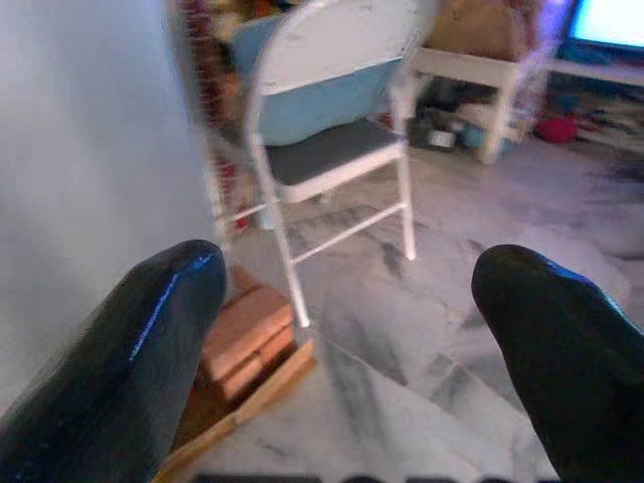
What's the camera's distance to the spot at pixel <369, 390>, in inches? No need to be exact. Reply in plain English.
Looking through the camera, the spot at pixel <369, 390> is about 36 in away.
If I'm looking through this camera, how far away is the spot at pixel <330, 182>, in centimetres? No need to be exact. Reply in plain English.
The camera is separated from the spot at pixel <330, 182> by 92 cm.
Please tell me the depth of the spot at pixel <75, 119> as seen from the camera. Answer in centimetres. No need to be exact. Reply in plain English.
In camera coordinates, the spot at pixel <75, 119> has a depth of 51 cm.
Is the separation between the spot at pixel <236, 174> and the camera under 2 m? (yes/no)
Yes
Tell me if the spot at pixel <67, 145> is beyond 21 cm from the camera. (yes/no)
Yes
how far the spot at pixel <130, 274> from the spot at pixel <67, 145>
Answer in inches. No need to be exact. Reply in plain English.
Taking depth into account, the spot at pixel <130, 274> and the spot at pixel <67, 145> are 21 in apart.
